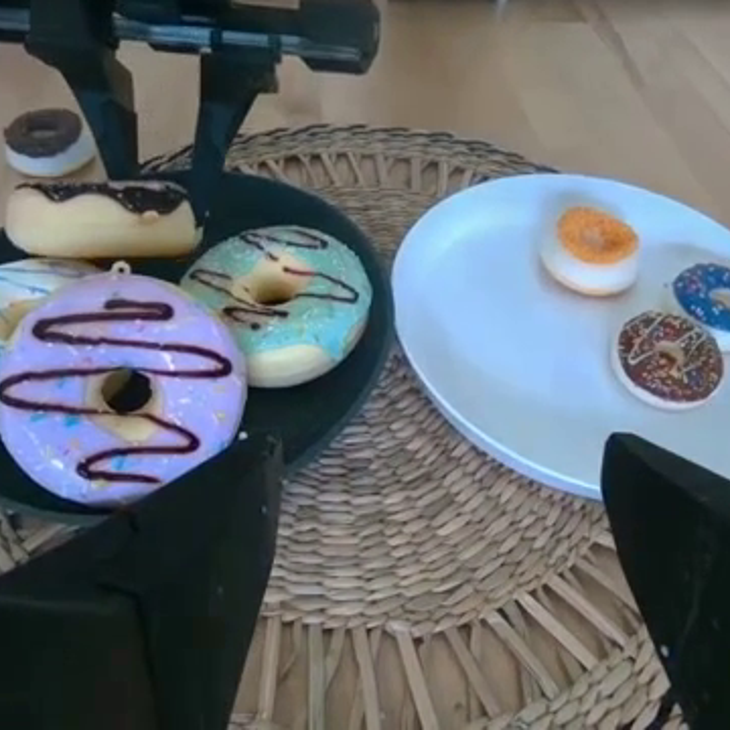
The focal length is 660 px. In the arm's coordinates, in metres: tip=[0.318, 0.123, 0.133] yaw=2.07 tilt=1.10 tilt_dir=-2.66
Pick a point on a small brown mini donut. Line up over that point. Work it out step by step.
Small brown mini donut: at (668, 363)
Spot straight below the gripper: (411, 704)
Error right in the picture ≈ 0.115 m
Error up in the picture ≈ 0.134 m
Picture right, in the arm's axes = (cos(yaw), sin(yaw)) = (cos(2.07), sin(2.07)) = (-0.479, 0.878)
Picture up, in the arm's axes = (-sin(yaw), cos(yaw)) = (-0.878, -0.479)
Move = error right × picture right + error up × picture up = 0.115 × (-0.479, 0.878) + 0.134 × (-0.878, -0.479) = (-0.173, 0.037) m
Target = tip + move = (0.318, 0.123) + (-0.173, 0.037) = (0.145, 0.160) m
Length of the move = √((-0.173)² + 0.037²) = 0.177 m
Lined up before moving (within 0.02 m)? 0.177 ≥ 0.02, so no
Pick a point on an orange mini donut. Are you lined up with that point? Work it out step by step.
Orange mini donut: at (593, 244)
Spot straight below the gripper: (411, 704)
Error right in the picture ≈ 0.094 m
Error up in the picture ≈ 0.203 m
Picture right, in the arm's axes = (cos(yaw), sin(yaw)) = (cos(2.07), sin(2.07)) = (-0.479, 0.878)
Picture up, in the arm's axes = (-sin(yaw), cos(yaw)) = (-0.878, -0.479)
Move = error right × picture right + error up × picture up = 0.094 × (-0.479, 0.878) + 0.203 × (-0.878, -0.479) = (-0.223, -0.015) m
Target = tip + move = (0.318, 0.123) + (-0.223, -0.015) = (0.095, 0.108) m
Length of the move = √((-0.223)² + (-0.015)²) = 0.224 m
Lined up (within 0.02 m)? 0.224 ≥ 0.02, so no
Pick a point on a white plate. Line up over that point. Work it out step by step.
White plate: at (505, 337)
Spot straight below the gripper: (411, 704)
Error right in the picture ≈ 0.048 m
Error up in the picture ≈ 0.156 m
Picture right, in the arm's axes = (cos(yaw), sin(yaw)) = (cos(2.07), sin(2.07)) = (-0.479, 0.878)
Picture up, in the arm's axes = (-sin(yaw), cos(yaw)) = (-0.878, -0.479)
Move = error right × picture right + error up × picture up = 0.048 × (-0.479, 0.878) + 0.156 × (-0.878, -0.479) = (-0.160, -0.033) m
Target = tip + move = (0.318, 0.123) + (-0.160, -0.033) = (0.158, 0.090) m
Length of the move = √((-0.160)² + (-0.033)²) = 0.163 m
Lined up before moving (within 0.02 m)? 0.163 ≥ 0.02, so no
